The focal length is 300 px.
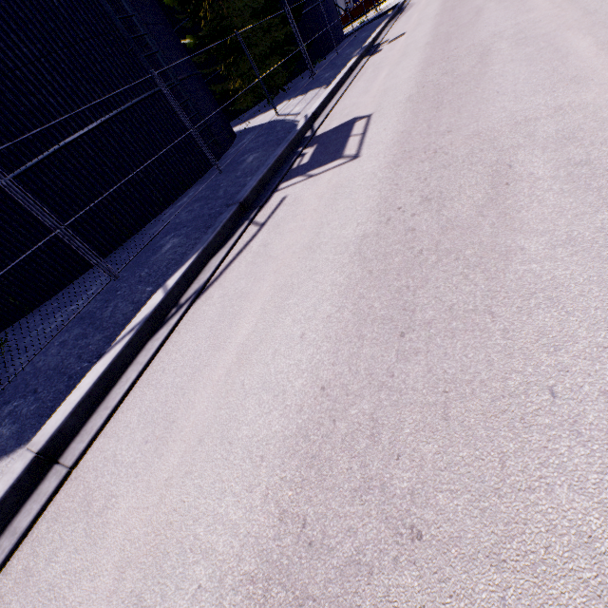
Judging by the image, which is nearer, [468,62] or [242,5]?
[468,62]

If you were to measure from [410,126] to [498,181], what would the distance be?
2.89m

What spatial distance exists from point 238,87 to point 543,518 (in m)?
23.5

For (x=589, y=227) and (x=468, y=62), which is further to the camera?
(x=468, y=62)

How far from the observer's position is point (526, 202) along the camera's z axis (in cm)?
275

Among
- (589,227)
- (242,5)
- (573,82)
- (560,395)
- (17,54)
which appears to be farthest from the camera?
(242,5)

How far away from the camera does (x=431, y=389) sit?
6.57 feet

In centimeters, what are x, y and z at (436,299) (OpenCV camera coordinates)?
(108, -3, 249)

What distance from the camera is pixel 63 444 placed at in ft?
11.5

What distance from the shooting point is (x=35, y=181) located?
27.9 feet

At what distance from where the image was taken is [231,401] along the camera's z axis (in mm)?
2814

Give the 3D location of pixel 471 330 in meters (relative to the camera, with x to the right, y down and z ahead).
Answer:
(1.19, 0.19, 2.15)

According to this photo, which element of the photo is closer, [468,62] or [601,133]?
[601,133]

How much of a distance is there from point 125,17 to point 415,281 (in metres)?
13.0

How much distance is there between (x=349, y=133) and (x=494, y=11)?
19.2 ft

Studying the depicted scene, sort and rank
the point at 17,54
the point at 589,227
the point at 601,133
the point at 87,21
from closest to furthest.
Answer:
the point at 589,227 → the point at 601,133 → the point at 17,54 → the point at 87,21

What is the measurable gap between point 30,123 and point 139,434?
978 cm

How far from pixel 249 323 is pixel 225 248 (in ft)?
7.70

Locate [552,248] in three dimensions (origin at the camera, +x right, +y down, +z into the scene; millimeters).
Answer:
(1875, -420, 2295)

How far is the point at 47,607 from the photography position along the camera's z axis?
226cm

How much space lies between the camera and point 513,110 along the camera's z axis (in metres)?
4.01

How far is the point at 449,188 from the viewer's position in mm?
3482

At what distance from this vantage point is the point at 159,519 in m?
2.32
